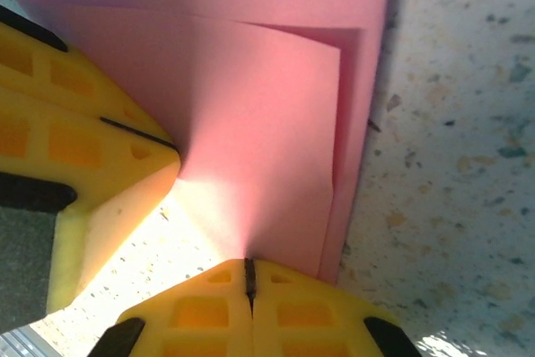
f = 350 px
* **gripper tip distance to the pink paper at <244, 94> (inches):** 2.0
